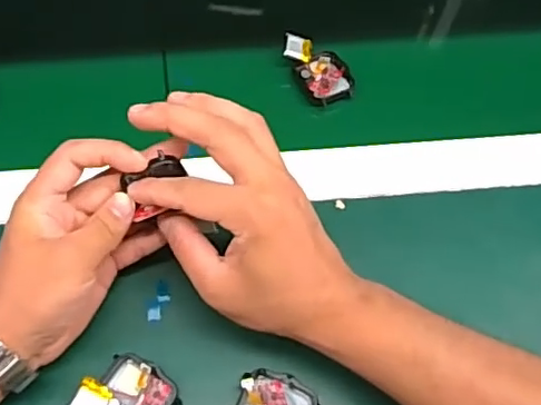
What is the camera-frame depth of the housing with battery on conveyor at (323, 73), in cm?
49.0
